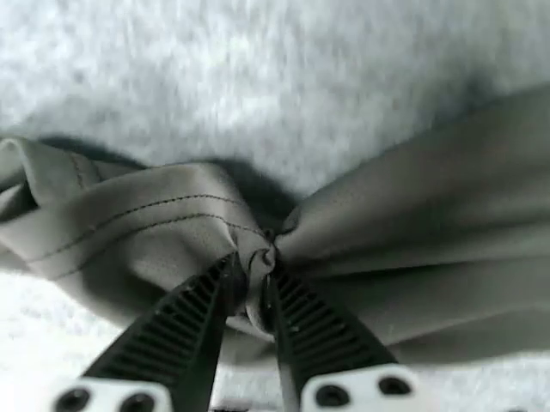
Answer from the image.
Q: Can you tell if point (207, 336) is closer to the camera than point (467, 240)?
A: Yes
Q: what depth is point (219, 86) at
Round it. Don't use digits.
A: Five inches
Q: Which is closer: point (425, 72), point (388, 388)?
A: Point (388, 388)
